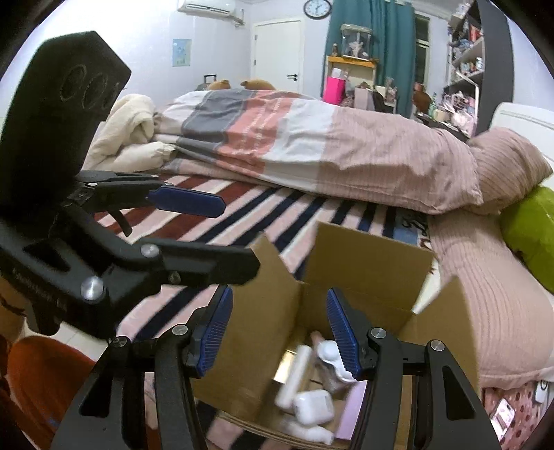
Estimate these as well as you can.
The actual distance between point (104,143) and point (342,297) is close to 93 cm.
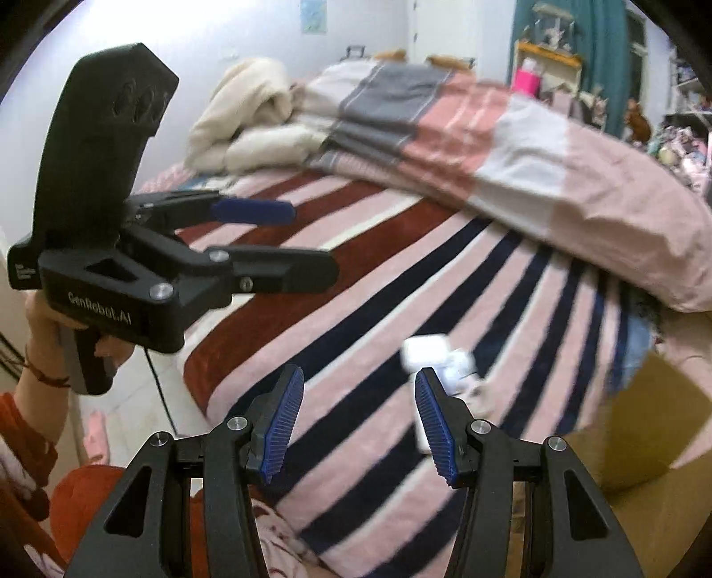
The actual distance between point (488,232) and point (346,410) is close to 40 cm.
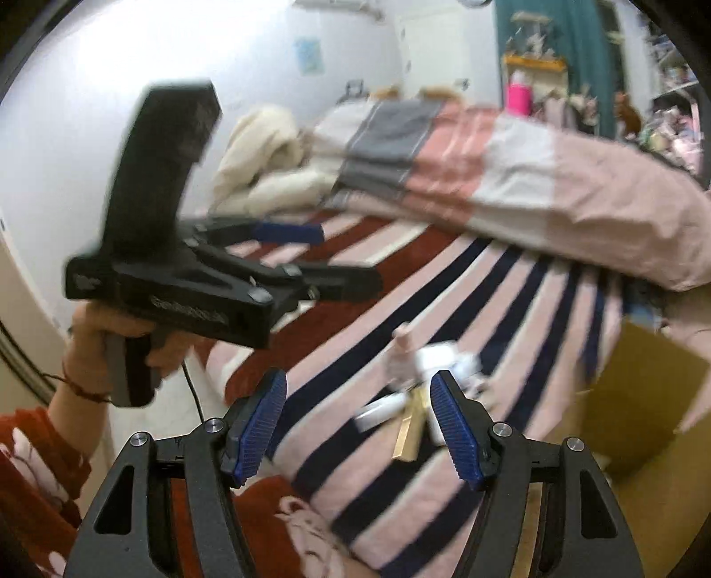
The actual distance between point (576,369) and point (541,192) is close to 33 cm.
